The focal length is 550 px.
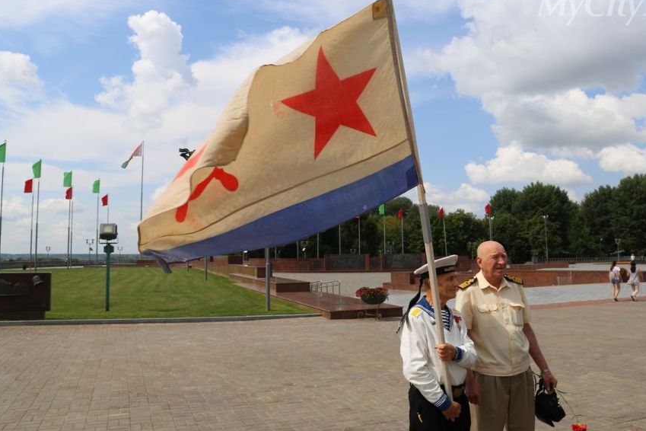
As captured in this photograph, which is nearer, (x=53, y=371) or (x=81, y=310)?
(x=53, y=371)

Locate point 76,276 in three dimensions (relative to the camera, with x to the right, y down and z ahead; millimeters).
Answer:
(-18931, 4637, 41986)

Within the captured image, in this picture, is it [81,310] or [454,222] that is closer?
[81,310]

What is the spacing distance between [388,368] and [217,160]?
20.6 feet

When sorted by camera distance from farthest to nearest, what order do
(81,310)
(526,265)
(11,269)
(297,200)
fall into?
(11,269) > (526,265) > (81,310) > (297,200)

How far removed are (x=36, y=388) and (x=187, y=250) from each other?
502 cm

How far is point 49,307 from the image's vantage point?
14.9 m

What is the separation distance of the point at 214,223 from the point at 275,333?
9.70m

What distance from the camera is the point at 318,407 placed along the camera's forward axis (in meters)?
6.58

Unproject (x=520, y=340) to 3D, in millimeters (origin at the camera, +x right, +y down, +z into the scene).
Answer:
(1339, 847, 3757)

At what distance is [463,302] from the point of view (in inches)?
151

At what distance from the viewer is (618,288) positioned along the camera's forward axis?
69.5 feet

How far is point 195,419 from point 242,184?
136 inches

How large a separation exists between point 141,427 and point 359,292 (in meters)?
11.0

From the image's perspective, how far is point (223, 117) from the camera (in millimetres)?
3832

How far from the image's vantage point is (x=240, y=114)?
377cm

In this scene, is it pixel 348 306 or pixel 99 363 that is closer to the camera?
pixel 99 363

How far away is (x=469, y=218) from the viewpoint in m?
78.4

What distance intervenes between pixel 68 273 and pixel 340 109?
48.9 m

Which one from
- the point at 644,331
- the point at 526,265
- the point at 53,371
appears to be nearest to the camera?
the point at 53,371

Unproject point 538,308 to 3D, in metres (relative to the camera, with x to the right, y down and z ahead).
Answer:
(7.28, 3.12, 18.77)

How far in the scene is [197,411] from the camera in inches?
253

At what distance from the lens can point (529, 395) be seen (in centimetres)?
379
